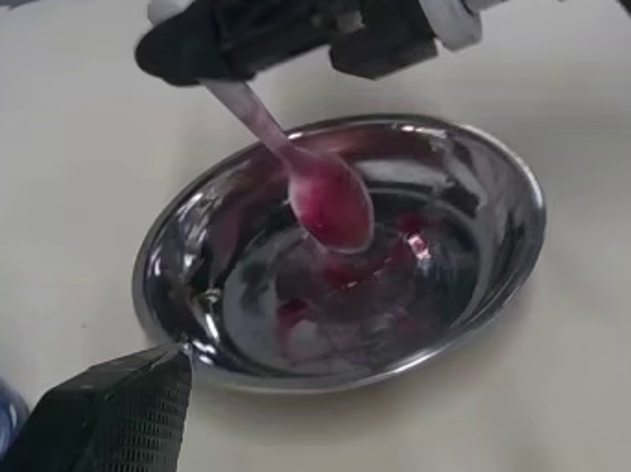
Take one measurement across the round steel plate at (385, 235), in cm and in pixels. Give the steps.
Real size ≈ 13.1 cm
Edge pixels: (145, 332), (534, 176)
Size in pixels = √((534 − 145)² + (332 − 176)²) = 419 px
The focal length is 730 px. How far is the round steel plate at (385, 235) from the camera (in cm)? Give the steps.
Distance from the camera = focal length × real size / size in pixels = 730 × 13.1 / 419 = 22.8 cm
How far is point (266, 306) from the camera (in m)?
0.249
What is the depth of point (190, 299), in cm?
24.3
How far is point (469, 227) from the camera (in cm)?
25.1
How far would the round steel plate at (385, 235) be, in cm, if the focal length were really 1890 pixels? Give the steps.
Distance from the camera = focal length × real size / size in pixels = 1890 × 13.1 / 419 = 59.1 cm
